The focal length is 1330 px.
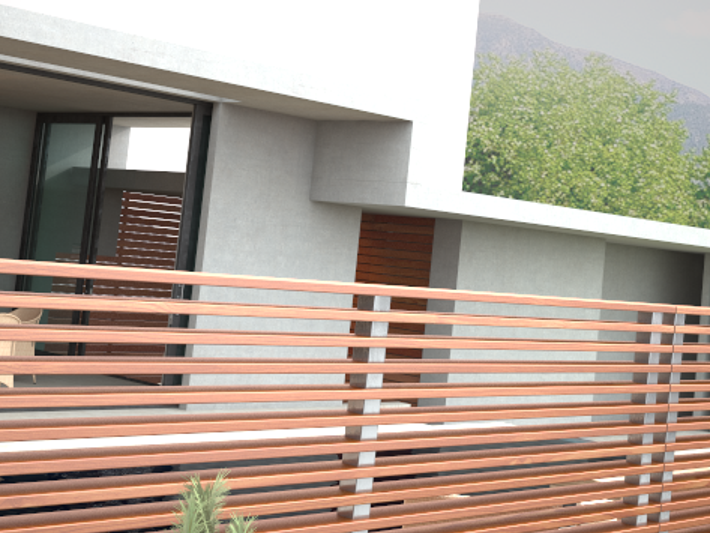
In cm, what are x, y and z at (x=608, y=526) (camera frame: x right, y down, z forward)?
(108, 109, 570)

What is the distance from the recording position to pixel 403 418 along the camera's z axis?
460cm

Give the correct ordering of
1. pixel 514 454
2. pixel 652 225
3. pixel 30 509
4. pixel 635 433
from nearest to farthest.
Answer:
pixel 514 454 < pixel 635 433 < pixel 30 509 < pixel 652 225

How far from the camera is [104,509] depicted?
3.91m

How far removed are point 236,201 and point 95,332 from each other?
1085 centimetres

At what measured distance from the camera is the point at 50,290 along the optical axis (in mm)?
17624

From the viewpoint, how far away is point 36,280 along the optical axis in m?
17.9

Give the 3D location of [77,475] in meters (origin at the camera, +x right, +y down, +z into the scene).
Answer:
(-2.05, 1.53, 10.22)

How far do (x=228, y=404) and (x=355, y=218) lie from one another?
2698 millimetres

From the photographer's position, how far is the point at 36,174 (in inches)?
711

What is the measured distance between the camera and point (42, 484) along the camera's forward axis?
3758mm

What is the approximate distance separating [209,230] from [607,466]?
9100mm

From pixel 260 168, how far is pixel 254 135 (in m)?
0.37

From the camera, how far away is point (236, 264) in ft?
47.8

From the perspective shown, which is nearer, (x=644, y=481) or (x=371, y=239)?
(x=644, y=481)

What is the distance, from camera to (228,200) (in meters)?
14.4

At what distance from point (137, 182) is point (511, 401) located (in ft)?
19.0

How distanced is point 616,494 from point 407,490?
1.30m

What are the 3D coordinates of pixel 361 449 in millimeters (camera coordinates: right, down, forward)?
(23, 597, 4468)

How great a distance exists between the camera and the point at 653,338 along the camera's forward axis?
577 cm

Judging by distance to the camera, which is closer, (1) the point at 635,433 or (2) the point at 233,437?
(1) the point at 635,433

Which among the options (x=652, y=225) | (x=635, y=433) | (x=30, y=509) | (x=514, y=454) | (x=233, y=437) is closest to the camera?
(x=514, y=454)

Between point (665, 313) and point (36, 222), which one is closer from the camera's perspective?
point (665, 313)
